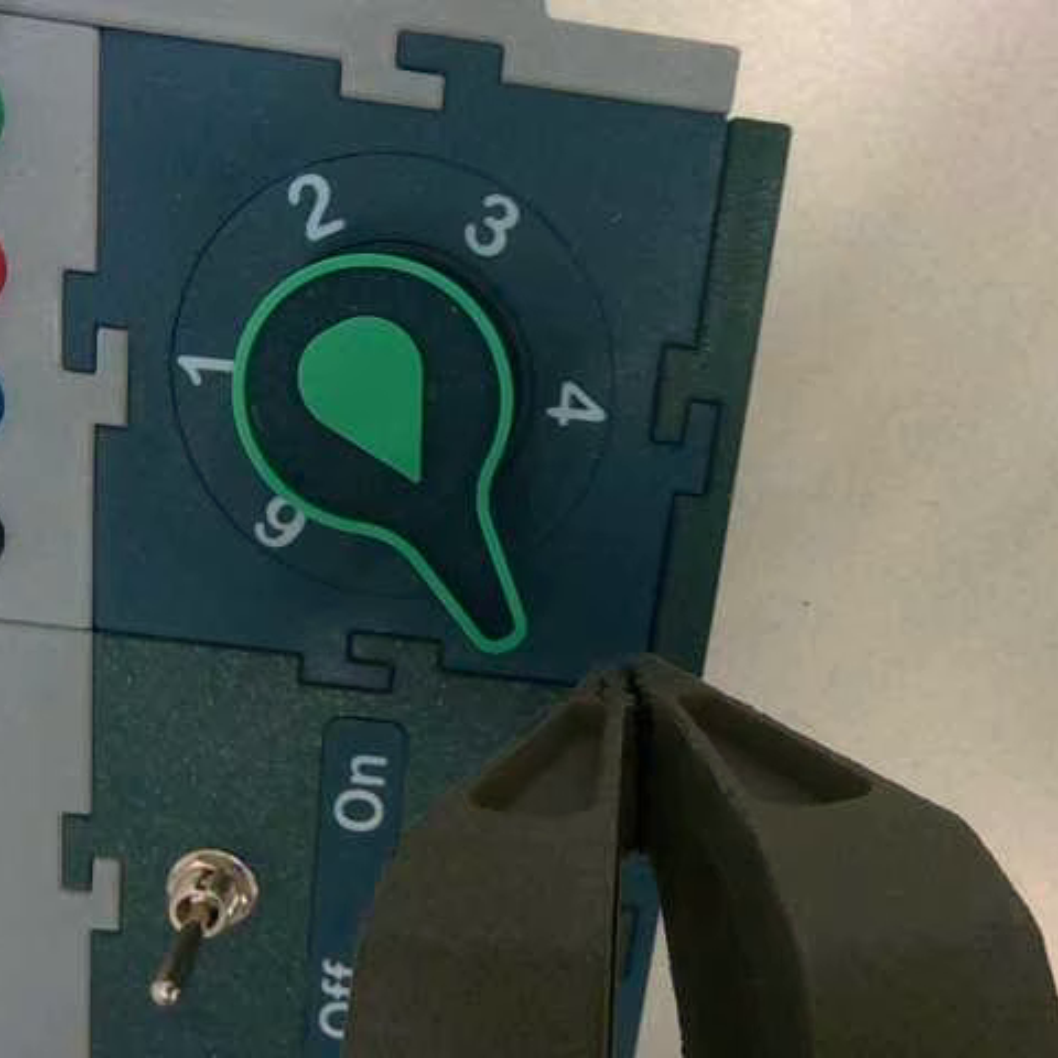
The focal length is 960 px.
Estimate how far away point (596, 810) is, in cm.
8.8
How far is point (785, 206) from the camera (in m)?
0.240
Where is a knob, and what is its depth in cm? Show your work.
Position in the image: (380, 426)
Opposite edges: (249, 459), (507, 448)
Apparent size = √((507 − 249)² + (459 − 448)²) = 258 px
Actual size ≈ 3.8 cm
Distance = focal length × actual size ÷ apparent size = 960 × 3.8 ÷ 258 = 14.1 cm
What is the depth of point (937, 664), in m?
0.271
